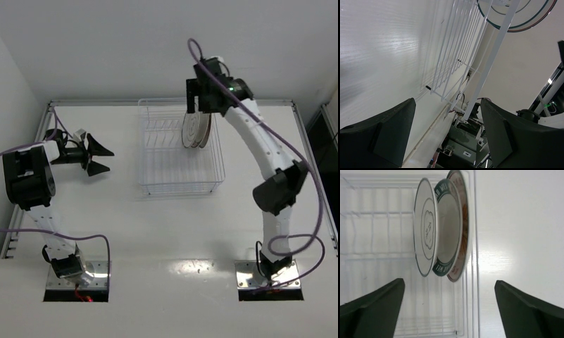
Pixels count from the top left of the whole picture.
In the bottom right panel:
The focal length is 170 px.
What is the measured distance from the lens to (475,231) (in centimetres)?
42.8

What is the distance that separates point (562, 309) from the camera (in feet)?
0.269

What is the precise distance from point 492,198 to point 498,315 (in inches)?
12.05

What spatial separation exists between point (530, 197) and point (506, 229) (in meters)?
0.110

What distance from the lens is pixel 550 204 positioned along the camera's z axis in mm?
446

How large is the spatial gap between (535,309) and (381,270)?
15.45 inches

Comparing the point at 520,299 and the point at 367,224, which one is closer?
the point at 520,299

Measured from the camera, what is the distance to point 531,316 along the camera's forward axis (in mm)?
82

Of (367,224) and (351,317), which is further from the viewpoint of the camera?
(367,224)

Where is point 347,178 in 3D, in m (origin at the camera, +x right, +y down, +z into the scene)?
(-0.255, -0.184, 0.403)

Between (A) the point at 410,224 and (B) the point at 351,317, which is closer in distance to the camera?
(B) the point at 351,317

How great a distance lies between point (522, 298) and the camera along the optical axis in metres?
0.097

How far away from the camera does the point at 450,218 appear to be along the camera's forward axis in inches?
11.24

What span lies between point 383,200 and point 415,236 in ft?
0.440

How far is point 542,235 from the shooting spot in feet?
1.452

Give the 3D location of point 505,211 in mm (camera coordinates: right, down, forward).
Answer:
(138, -110, 436)

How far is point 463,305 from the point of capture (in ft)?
1.379
